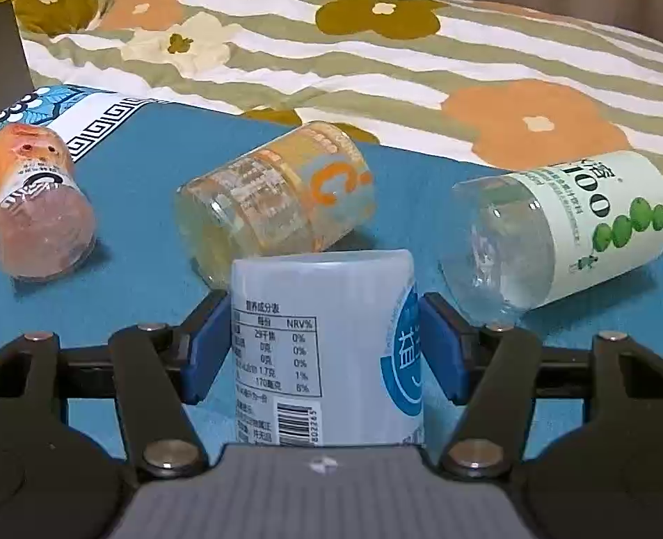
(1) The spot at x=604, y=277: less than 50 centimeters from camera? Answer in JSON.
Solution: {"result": true}
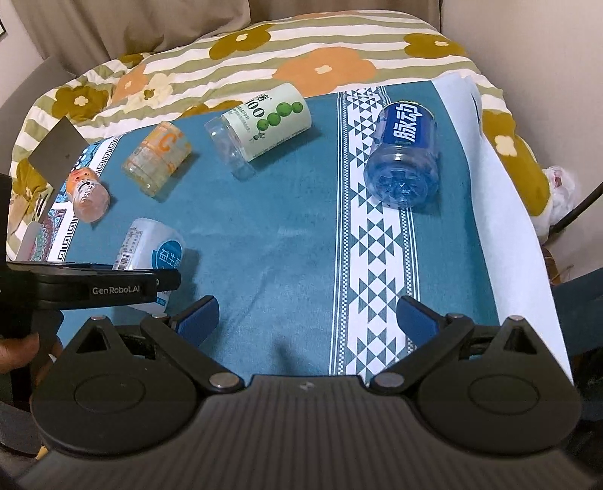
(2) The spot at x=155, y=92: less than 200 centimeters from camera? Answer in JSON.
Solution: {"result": true}
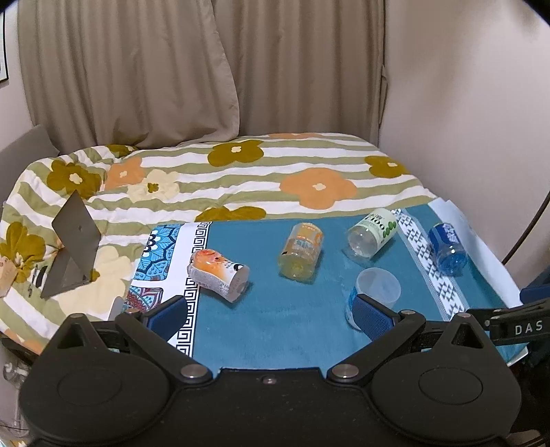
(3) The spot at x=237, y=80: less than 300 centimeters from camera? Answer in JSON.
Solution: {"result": true}
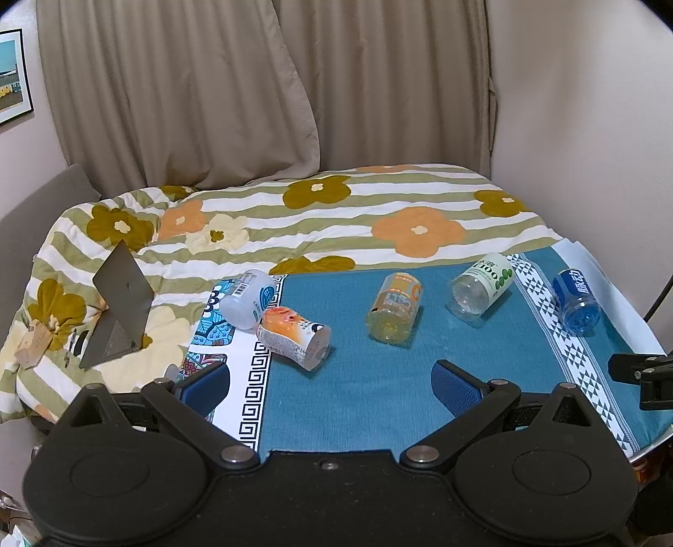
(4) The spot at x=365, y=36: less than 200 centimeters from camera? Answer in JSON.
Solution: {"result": true}
